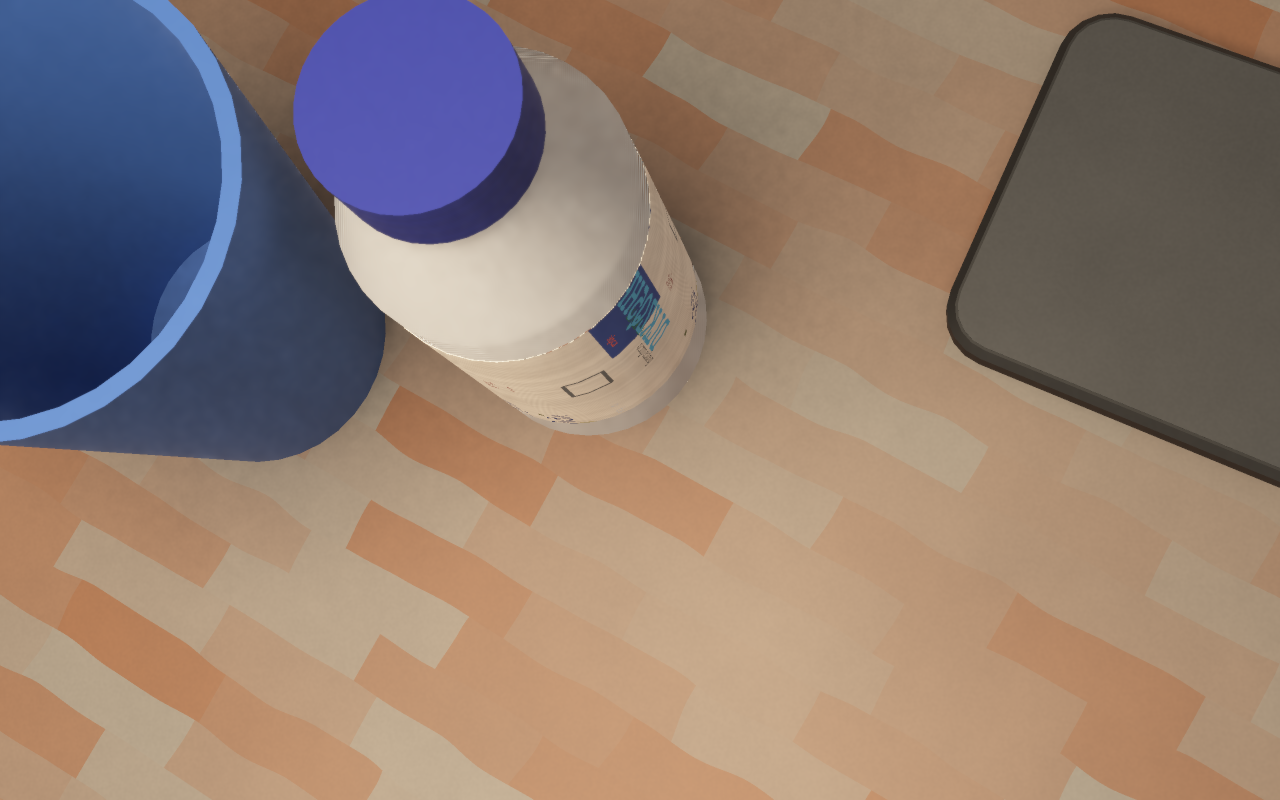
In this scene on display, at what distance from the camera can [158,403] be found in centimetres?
23.4

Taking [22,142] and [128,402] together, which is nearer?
[128,402]

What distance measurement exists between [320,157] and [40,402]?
0.342 feet

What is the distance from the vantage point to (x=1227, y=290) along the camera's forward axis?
11.28 inches

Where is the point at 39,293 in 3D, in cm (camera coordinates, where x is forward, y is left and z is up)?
(29.0, 11.2, 2.0)

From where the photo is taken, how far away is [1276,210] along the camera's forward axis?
0.288m

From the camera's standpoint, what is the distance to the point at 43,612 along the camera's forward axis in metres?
0.322

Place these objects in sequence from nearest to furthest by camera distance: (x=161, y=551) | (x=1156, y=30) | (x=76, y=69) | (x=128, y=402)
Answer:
(x=128, y=402) < (x=76, y=69) < (x=1156, y=30) < (x=161, y=551)

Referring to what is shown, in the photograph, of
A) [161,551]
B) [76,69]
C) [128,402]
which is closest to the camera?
[128,402]

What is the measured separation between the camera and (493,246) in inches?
8.27

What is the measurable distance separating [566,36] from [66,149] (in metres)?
0.104

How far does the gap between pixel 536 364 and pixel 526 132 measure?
0.055m

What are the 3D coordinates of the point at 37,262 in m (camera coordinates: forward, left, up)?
(0.289, 0.112, 0.026)

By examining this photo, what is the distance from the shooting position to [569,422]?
29.4 centimetres

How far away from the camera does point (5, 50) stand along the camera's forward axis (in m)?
0.253

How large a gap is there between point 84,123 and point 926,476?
0.168m

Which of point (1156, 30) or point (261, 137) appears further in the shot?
point (1156, 30)

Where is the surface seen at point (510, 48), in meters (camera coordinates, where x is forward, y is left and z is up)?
(0.194, 0.016, 0.044)

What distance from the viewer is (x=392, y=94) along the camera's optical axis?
0.196 metres

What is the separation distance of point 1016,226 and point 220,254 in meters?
0.151

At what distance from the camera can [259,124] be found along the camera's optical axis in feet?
0.802

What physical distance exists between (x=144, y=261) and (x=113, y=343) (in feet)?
0.060
